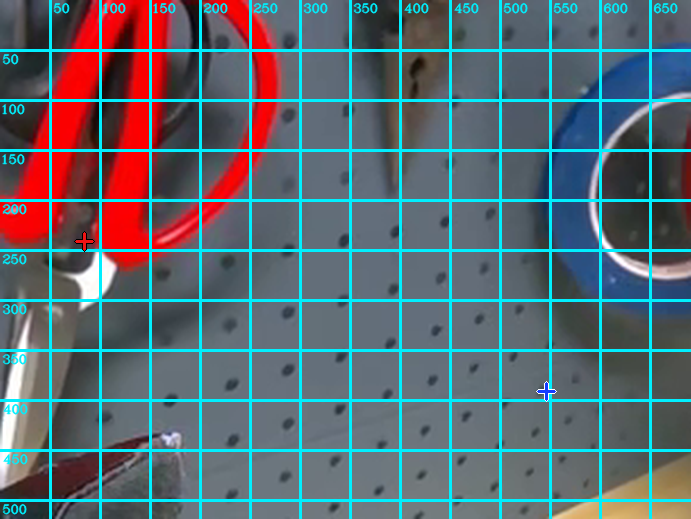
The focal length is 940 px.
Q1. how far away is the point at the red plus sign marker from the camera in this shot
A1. 0.278 meters

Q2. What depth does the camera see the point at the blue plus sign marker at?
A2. 0.484 meters

